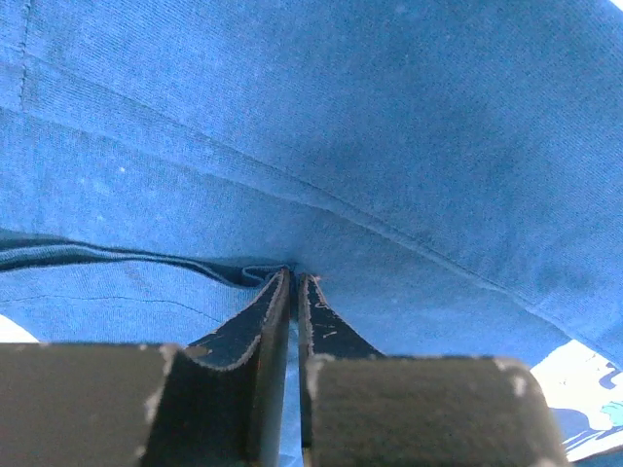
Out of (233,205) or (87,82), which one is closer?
(87,82)

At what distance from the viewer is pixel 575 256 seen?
0.481 feet

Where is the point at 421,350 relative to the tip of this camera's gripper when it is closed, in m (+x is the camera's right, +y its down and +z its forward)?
(0.059, 0.037, 0.032)

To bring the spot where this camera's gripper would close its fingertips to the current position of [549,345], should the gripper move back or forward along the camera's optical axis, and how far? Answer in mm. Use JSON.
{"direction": "forward", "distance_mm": 32}

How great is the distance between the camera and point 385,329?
17.2 centimetres

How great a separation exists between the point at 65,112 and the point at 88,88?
0.011 meters

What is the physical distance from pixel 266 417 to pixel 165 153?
0.082 metres

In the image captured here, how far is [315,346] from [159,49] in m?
0.087

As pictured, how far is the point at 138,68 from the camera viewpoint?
0.103 meters

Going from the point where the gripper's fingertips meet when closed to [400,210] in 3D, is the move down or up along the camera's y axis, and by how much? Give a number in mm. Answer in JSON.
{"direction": "up", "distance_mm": 26}

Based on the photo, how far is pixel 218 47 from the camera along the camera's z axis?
102mm

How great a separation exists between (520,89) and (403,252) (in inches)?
2.61

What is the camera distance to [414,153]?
0.121 metres

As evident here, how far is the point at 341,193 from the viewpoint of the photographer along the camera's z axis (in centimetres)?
12.5

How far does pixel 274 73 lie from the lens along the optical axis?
106 millimetres

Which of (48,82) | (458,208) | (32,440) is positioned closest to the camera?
(32,440)

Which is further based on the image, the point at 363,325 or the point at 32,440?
the point at 363,325

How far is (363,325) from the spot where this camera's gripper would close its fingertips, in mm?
42

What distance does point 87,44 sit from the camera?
9.9 cm

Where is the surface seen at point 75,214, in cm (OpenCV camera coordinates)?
(-8.3, -0.8, 13.4)

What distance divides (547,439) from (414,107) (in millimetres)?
100

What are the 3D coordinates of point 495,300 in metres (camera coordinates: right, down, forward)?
(0.080, 0.028, 0.163)

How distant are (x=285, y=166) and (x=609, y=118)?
0.102 metres

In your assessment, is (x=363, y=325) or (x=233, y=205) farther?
(x=363, y=325)

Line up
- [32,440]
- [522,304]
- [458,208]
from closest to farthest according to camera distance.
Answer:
[32,440]
[458,208]
[522,304]

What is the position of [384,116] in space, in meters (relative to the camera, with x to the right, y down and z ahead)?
(0.022, -0.036, 0.114)

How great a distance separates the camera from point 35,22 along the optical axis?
0.096 meters
